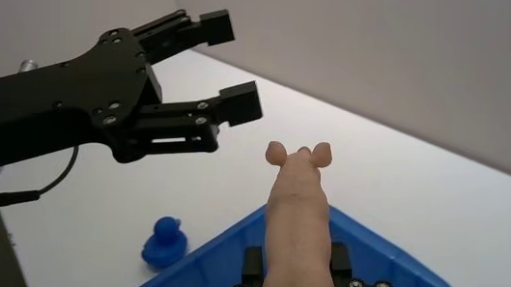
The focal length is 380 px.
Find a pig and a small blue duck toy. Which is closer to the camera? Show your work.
Pig: pixel (298, 213), depth ~ 15.9 cm
Small blue duck toy: pixel (165, 242), depth ~ 39.8 cm
Compare the depths: 15.9 < 39.8
Closer: pig
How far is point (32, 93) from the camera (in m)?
0.19
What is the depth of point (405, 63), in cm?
51.6
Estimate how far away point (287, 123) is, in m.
0.61
